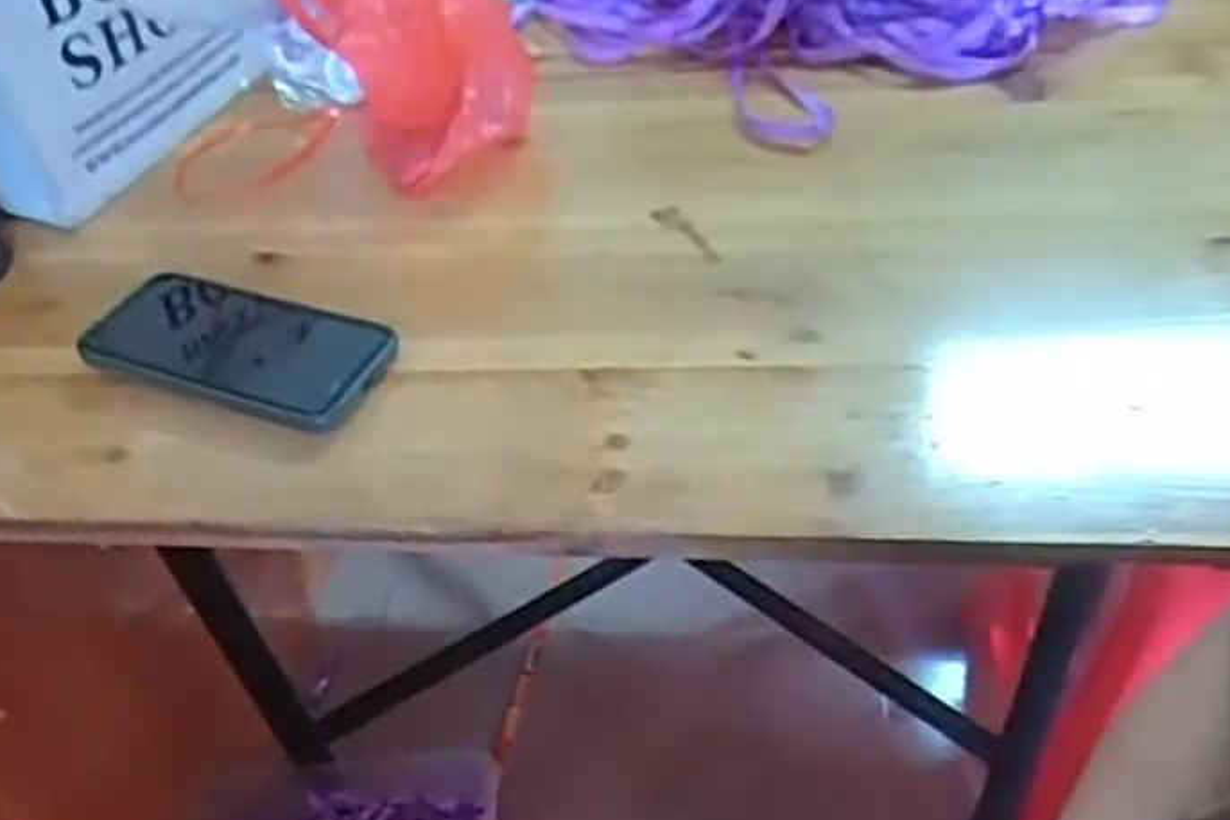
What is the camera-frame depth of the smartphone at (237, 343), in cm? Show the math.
Edge pixels: (102, 316), (375, 385)
Actual size parallel to the image plane ≈ 15.1 cm
Size in pixels = √((375 − 102)² + (385 − 316)²) = 282 px
Focal length ≈ 1110 px
Distance from the camera = focal length × actual size ÷ size in pixels = 1110 × 15.1 ÷ 282 = 59.4 cm
